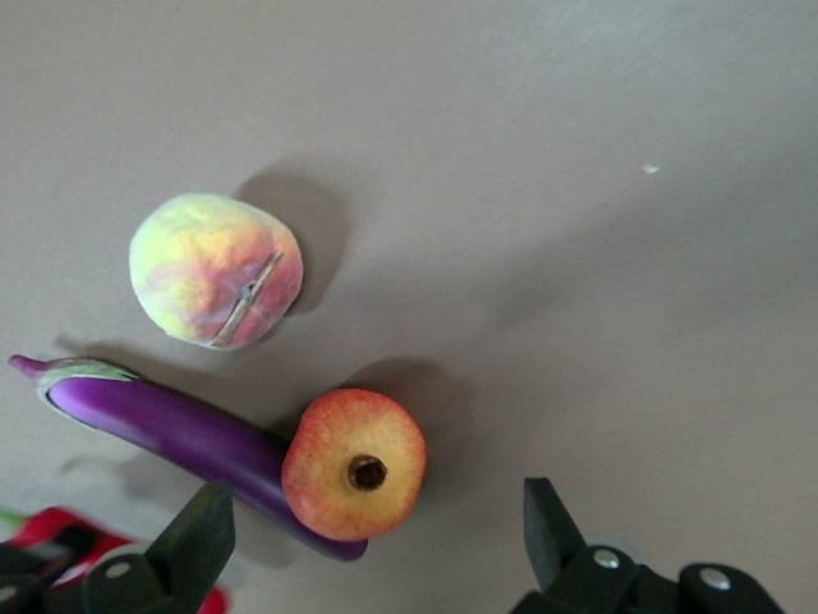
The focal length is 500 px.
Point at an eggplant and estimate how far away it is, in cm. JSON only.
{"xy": [166, 422], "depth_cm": 28.3}
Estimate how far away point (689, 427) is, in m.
0.262
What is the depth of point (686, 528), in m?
0.279
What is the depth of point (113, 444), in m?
0.336
